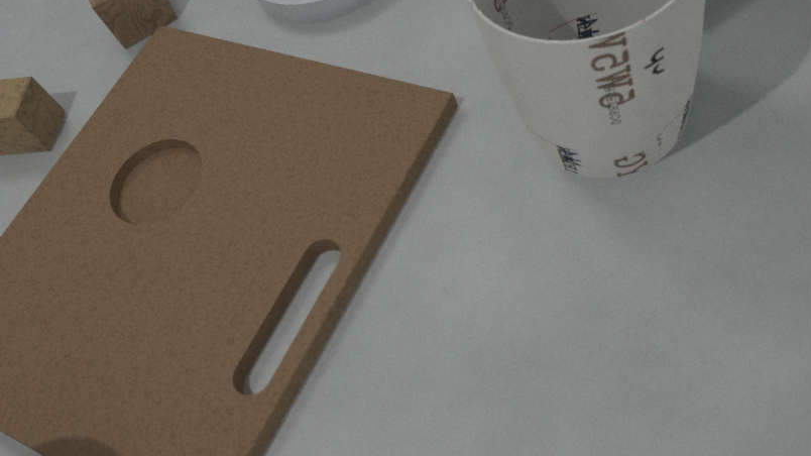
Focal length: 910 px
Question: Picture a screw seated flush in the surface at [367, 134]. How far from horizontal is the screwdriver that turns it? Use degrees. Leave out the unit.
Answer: 90

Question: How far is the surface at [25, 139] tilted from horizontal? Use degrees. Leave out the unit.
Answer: 90

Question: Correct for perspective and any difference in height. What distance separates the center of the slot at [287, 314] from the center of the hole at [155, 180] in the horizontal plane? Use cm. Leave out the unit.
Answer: 10

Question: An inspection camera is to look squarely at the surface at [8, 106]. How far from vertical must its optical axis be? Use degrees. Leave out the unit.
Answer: 0

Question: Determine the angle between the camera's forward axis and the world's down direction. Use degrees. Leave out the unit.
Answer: 36

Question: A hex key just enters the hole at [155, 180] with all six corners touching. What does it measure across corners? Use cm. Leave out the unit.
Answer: 5

